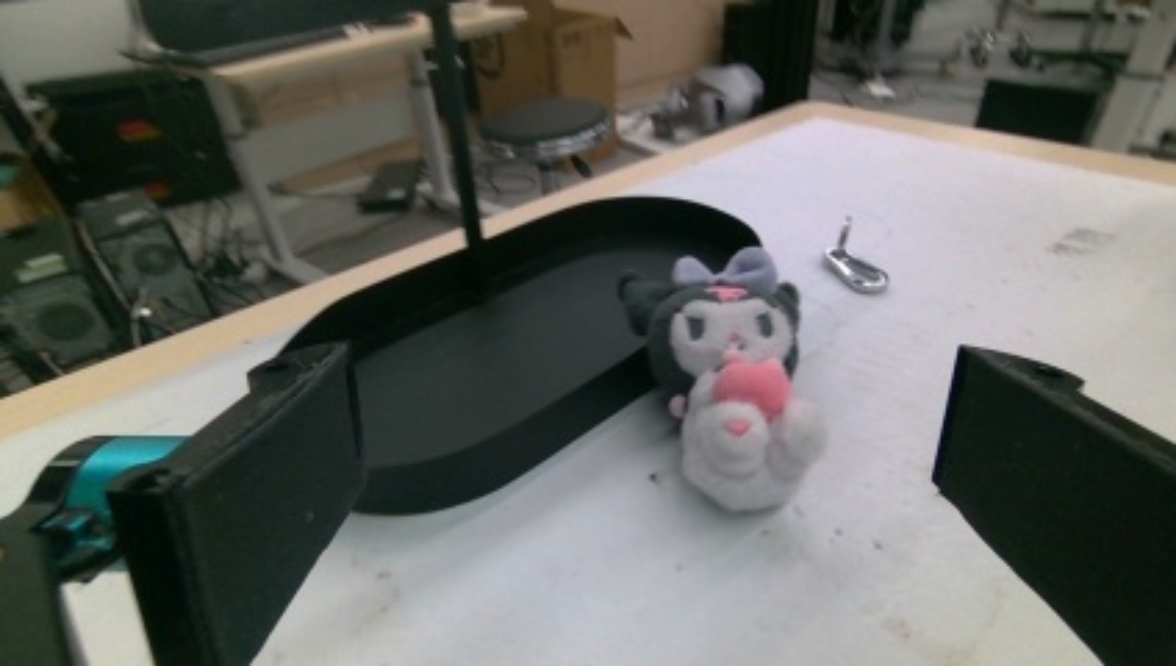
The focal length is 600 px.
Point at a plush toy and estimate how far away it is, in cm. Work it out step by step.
Pixel: (716, 323)
Opposite edges: (697, 263), (783, 503)
Apparent size = √((783 − 697)² + (503 − 263)²) = 255 px
Real size ≈ 11.5 cm
Depth = focal length × real size / apparent size = 600 × 11.5 / 255 = 27.1 cm
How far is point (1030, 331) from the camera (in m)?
0.324
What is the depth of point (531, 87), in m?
2.148
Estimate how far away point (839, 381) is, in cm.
30.3
